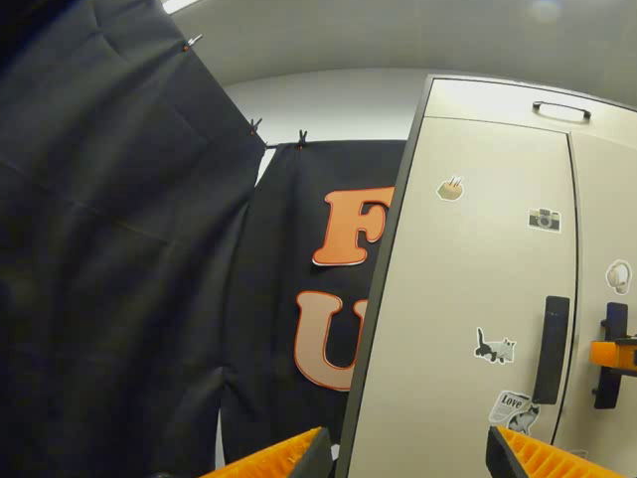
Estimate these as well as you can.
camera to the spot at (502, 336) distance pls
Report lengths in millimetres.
Around 321 millimetres.
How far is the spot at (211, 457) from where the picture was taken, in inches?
32.6 inches, roughly.
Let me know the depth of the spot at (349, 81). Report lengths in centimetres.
217.8 centimetres, roughly.
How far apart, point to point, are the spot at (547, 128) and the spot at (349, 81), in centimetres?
I get 209.4 centimetres.
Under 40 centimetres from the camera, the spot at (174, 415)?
No
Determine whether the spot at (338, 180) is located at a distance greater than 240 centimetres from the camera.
No
